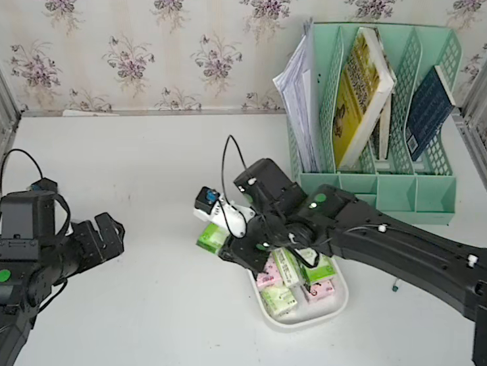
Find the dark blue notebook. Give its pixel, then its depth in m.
(432, 105), 1.061 m
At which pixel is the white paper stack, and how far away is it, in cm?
(295, 81), 87.9 cm
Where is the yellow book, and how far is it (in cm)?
(367, 80), 96.1 cm
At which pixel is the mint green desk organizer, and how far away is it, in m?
(389, 171), 1.116 m
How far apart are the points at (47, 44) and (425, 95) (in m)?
0.873
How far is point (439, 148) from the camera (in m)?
1.063
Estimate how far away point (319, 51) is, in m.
1.066
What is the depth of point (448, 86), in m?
1.020
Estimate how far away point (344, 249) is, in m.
0.571
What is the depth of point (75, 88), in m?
1.210
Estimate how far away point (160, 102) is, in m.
1.247
